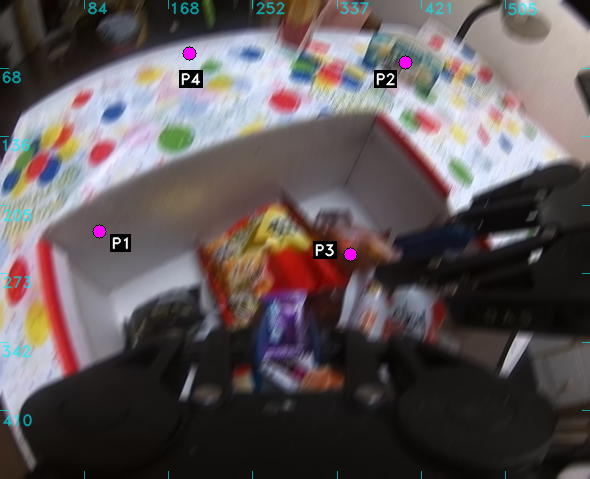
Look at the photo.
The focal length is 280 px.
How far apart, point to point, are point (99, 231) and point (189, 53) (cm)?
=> ~44.6 centimeters
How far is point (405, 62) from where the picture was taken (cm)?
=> About 42.4 centimeters from the camera.
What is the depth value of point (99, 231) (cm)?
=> Depth: 15.2 centimeters.
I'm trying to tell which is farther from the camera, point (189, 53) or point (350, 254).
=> That would be point (189, 53).
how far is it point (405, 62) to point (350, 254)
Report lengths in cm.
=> Around 48.6 centimeters, point to point.
